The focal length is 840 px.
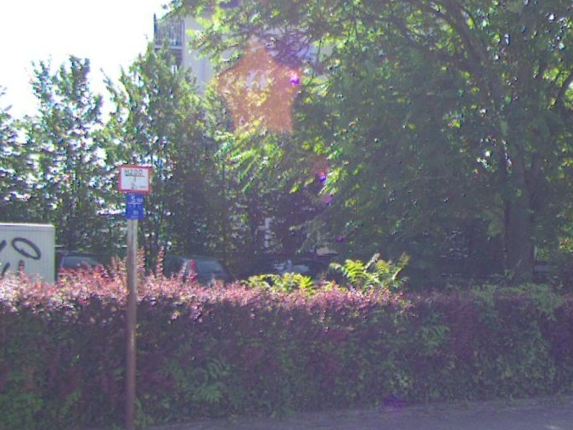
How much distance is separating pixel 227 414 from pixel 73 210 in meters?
23.5

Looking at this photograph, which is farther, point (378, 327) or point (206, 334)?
point (378, 327)

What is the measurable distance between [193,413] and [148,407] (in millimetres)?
382

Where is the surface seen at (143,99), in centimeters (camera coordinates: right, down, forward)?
(-473, -367, 2895)

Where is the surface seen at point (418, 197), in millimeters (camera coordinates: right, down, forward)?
(2213, -273, 13928)

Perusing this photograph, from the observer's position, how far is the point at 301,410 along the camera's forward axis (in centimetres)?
744

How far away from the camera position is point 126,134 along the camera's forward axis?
27935 millimetres

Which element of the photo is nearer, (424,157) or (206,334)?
(206,334)

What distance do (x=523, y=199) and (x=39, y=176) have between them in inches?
702

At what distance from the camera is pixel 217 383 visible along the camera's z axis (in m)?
7.08

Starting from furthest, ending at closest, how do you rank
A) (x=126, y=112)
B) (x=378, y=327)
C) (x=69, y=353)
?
(x=126, y=112) > (x=378, y=327) > (x=69, y=353)

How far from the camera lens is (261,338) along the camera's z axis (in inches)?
286

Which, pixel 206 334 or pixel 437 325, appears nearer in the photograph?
pixel 206 334

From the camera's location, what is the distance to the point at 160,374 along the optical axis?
22.6 feet

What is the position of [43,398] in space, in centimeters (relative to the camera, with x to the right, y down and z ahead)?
(-184, 136, 647)

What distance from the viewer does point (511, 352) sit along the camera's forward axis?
8530mm

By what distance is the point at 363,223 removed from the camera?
15.0 meters

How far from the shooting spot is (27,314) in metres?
6.41

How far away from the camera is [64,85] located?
2982 centimetres

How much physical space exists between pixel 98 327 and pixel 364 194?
9305 mm

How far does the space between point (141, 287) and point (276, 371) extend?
1.41m

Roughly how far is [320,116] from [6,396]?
958 centimetres

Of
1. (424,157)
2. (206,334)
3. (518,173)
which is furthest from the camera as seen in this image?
(518,173)
